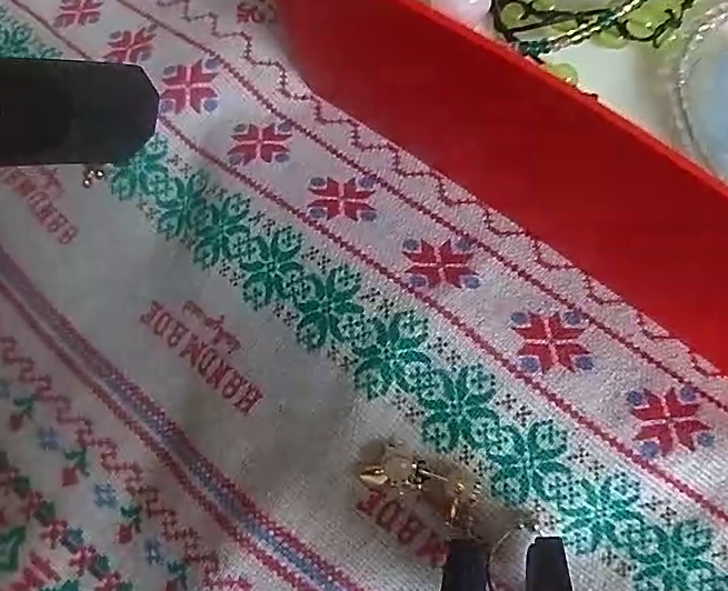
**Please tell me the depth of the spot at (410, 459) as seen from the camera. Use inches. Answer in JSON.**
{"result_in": 5.1}

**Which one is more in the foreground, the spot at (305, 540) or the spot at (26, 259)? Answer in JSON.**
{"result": "spot at (305, 540)"}

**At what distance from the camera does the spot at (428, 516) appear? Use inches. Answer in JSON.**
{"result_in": 5.0}

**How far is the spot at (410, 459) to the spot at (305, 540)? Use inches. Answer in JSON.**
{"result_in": 1.0}

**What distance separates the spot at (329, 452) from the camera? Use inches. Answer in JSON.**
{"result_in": 5.3}

